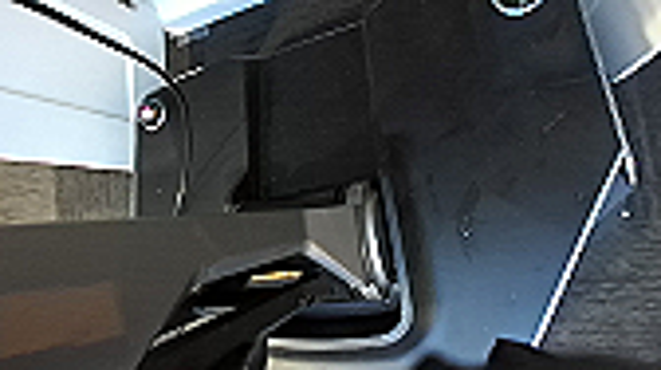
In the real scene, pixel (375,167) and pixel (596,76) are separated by 0.244 metres, point to point.
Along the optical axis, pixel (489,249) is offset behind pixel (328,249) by 0.088 metres.
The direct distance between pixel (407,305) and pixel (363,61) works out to 0.330 metres.
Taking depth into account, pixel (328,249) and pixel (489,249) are 0.191 metres apart.
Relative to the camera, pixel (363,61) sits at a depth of 0.487 metres.
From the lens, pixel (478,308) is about 0.351 metres away.
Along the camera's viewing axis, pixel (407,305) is 0.355 metres out.
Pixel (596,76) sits 0.343 metres from the camera.
